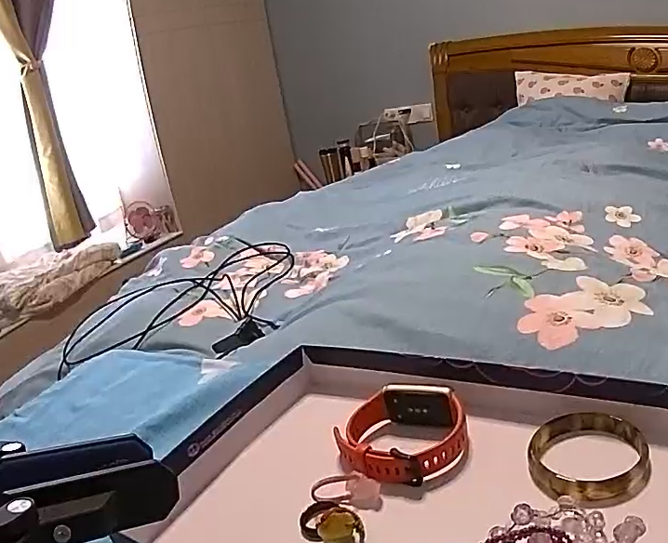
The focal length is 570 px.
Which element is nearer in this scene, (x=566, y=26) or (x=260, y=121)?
(x=566, y=26)

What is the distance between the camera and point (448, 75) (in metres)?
2.368

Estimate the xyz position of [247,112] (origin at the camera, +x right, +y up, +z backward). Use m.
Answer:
(-0.466, 0.835, -2.883)

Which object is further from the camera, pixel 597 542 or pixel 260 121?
pixel 260 121

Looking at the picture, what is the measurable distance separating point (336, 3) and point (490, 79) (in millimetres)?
948

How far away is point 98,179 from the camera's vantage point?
8.566 ft

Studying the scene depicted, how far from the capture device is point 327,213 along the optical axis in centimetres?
132.2

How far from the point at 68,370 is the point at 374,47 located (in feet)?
7.200

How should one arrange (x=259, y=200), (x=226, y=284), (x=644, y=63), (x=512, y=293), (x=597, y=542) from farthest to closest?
1. (x=259, y=200)
2. (x=644, y=63)
3. (x=226, y=284)
4. (x=512, y=293)
5. (x=597, y=542)

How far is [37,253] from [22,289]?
430 mm

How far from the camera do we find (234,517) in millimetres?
284

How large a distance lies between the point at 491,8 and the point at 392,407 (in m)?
2.330

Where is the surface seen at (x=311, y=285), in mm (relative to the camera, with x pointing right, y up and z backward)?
(-38, -23, -951)

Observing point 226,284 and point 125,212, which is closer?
point 226,284

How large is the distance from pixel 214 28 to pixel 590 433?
112.73 inches

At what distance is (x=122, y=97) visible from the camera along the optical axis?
252.9 cm

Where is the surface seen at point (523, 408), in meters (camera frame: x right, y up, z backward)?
(0.105, -0.075, -0.299)

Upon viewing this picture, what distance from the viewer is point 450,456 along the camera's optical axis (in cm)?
27.5

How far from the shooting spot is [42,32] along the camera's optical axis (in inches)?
88.45

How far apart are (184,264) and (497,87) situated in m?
1.590

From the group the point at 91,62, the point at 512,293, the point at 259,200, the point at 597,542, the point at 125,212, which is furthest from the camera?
the point at 259,200

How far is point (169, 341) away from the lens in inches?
33.22

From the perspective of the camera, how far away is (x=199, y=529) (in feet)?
0.920
